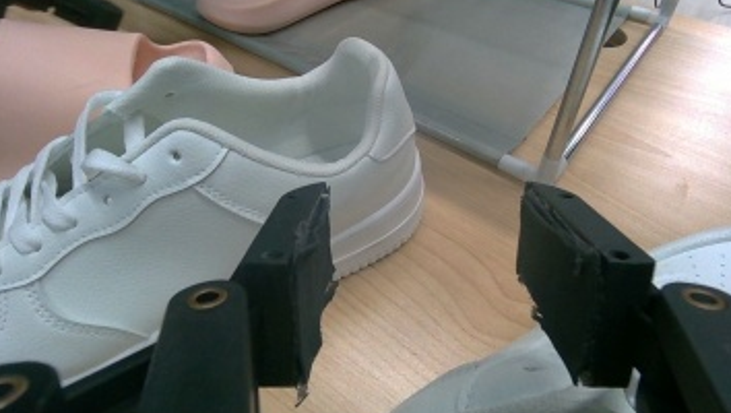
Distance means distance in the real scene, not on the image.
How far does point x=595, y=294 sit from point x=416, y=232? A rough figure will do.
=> 19 cm
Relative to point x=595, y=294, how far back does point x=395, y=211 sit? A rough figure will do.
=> 16 cm
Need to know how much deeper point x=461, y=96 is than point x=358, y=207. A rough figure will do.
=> 13 cm
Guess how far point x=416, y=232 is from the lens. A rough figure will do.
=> 26 cm
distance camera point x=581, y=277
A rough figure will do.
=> 8 cm
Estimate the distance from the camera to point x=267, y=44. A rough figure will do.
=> 40 cm
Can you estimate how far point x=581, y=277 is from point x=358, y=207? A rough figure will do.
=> 14 cm
